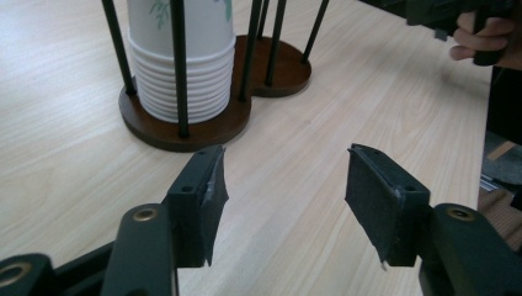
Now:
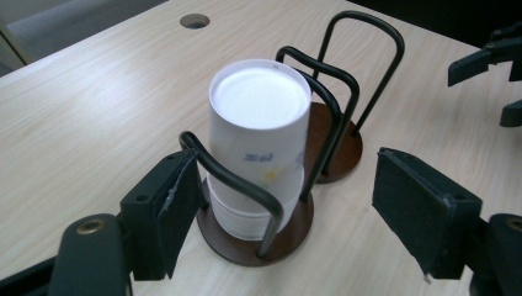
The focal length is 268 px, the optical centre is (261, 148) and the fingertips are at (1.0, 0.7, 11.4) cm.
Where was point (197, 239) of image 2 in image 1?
[116, 124]
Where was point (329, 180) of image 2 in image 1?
[272, 92]
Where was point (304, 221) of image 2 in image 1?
[238, 115]
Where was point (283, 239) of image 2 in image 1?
[211, 125]
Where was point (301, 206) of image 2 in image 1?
[236, 104]
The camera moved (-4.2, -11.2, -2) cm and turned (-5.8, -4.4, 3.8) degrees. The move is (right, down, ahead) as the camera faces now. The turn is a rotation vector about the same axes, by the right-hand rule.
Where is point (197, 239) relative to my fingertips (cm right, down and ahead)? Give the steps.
Same point in image 1: (116, 124)
Lens distortion: small
With the camera's turn undone = (116, 124) rotated by (5.8, 4.4, -3.8) degrees = (138, 107)
Parallax in y = 107 - 239 = -132 px
Pixels from centre = 107 - 148 = -41 px
Depth = (focal length × move down - pixels from centre × move ahead) / parallax = (268 × (-11.2) - (-41) × (-2)) / (-132) = (-3001.6 - 82) / (-132) = -3083.6 / (-132) = 23.4 cm
Right of the camera = (x - centre x) × depth / focal length = (197 - 261) × 23.4 / 268 = -5.6 cm
Down from the camera = (y - centre y) × depth / focal length = (239 - 148) × 23.4 / 268 = 7.9 cm
Offset = (right, down, depth) - fingertips = (-5.6, 7.9, 23.4) - (1.0, 0.7, 11.4) = (-6.6, 7.2, 12.0) cm
Between the fingers? no
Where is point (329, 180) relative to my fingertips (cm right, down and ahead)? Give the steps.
Same point in image 1: (272, 92)
Lens distortion: small
With the camera's turn undone = (272, 92) rotated by (5.8, 4.4, -3.8) degrees = (289, 61)
Parallax in y = 61 - 180 = -119 px
Pixels from centre = 61 - 148 = -87 px
Depth = (focal length × move down - pixels from centre × move ahead) / parallax = (268 × (-11.2) - (-87) × (-2)) / (-119) = (-3001.6 - 174) / (-119) = -3175.6 / (-119) = 26.7 cm
Right of the camera = (x - centre x) × depth / focal length = (329 - 261) × 26.7 / 268 = 6.8 cm
Down from the camera = (y - centre y) × depth / focal length = (180 - 148) × 26.7 / 268 = 3.2 cm
Offset = (right, down, depth) - fingertips = (6.8, 3.2, 26.7) - (1.0, 0.7, 11.4) = (5.8, 2.5, 15.3) cm
Between the fingers? no
